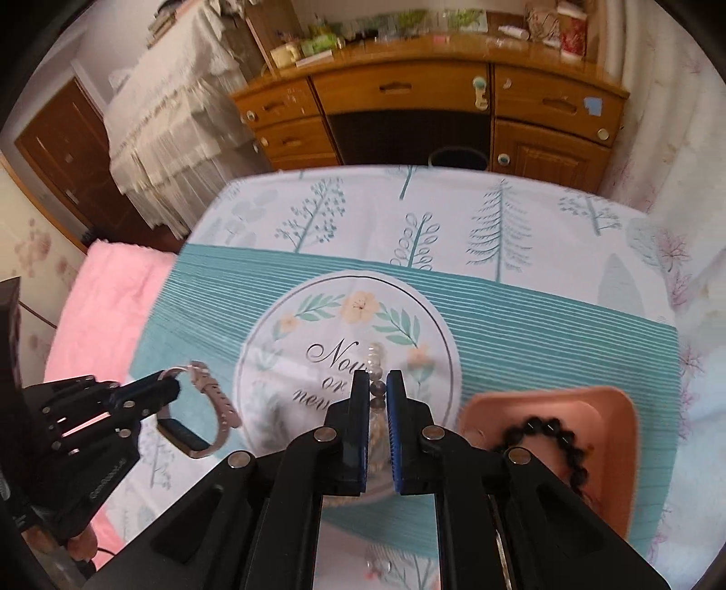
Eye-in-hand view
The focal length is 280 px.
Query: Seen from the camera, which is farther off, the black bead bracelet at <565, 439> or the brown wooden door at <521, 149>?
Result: the brown wooden door
